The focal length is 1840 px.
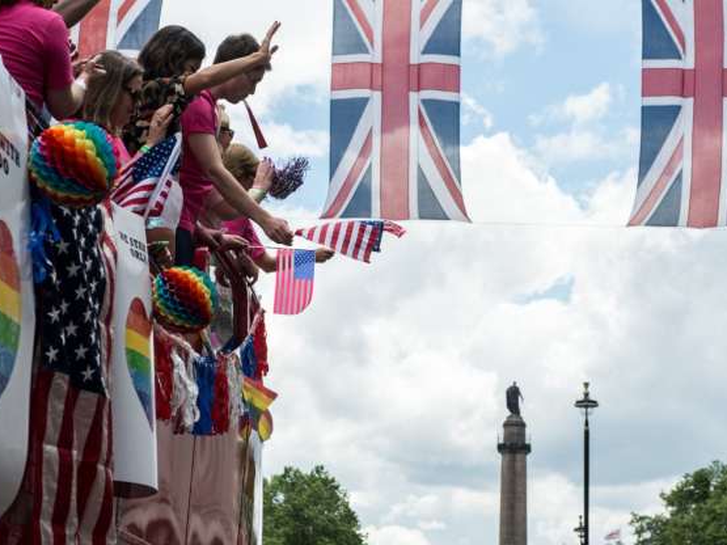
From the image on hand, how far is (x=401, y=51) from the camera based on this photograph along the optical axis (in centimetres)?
1681

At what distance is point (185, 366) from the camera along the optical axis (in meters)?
7.84

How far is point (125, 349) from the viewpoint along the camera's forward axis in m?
6.65

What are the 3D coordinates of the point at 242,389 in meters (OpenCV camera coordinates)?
(-0.61, 0.59, 9.31)

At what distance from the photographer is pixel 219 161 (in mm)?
9098

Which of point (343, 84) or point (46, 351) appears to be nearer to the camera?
point (46, 351)

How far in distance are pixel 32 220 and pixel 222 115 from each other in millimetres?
4858

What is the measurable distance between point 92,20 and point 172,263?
7025mm

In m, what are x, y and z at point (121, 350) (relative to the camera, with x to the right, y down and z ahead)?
(-0.87, 0.28, 6.59)

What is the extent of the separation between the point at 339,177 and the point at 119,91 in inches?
356

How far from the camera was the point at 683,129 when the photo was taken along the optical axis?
16.3m

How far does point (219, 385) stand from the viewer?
839 centimetres

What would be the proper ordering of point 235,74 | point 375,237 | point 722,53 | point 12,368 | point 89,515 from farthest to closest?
point 722,53 > point 375,237 > point 235,74 > point 89,515 > point 12,368

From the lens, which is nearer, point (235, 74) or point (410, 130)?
point (235, 74)

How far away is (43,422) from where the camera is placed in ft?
18.7

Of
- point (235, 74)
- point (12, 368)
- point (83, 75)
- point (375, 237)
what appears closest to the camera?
point (12, 368)

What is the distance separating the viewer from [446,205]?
659 inches

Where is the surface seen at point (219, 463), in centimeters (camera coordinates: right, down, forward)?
(-67, 88, 856)

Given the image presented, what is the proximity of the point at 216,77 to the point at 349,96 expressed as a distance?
8.06m

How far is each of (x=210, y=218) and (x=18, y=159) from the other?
4445 millimetres

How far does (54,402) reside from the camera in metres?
5.77

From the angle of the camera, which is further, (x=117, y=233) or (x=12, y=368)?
(x=117, y=233)

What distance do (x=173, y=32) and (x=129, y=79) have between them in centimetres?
130
